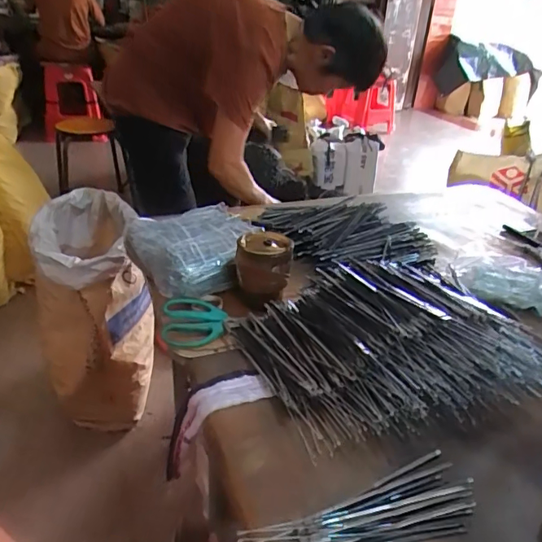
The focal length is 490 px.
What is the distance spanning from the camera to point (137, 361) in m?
1.328

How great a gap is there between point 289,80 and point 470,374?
5.966ft

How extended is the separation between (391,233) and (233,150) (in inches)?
17.33

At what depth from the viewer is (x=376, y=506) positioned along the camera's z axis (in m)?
0.483

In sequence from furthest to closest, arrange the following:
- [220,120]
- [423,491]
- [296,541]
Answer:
[220,120] > [423,491] > [296,541]

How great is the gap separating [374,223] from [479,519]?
2.057 feet

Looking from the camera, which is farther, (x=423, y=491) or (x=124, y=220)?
(x=124, y=220)

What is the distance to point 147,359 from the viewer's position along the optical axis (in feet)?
4.513

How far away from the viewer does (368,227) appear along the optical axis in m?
0.990

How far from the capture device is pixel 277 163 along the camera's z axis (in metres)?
2.111

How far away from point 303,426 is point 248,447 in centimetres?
6.9

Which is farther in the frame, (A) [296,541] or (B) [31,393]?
(B) [31,393]

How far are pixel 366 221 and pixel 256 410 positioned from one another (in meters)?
0.530

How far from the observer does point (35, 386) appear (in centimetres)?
139.8

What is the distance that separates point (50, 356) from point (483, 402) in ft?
3.582

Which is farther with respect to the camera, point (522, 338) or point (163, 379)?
point (163, 379)

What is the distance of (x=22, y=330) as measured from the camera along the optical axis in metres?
1.737

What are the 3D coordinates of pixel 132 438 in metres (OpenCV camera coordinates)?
(-0.376, 0.454, 1.326)

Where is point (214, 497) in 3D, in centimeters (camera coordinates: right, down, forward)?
(-11.7, 46.8, 100.8)

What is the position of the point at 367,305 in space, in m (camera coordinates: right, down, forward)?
(0.130, 0.047, 0.660)

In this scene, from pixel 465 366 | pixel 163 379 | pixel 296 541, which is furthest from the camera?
pixel 163 379

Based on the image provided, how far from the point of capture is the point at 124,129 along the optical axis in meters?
1.336

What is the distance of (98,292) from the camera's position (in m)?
1.159
